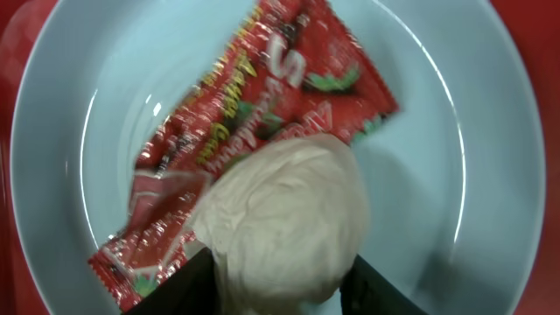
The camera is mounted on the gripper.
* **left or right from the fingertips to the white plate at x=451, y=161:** Right.
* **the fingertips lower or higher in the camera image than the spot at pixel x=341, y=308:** Higher.
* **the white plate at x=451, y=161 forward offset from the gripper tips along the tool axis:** 8 millimeters.
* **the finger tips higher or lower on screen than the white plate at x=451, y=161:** Lower.
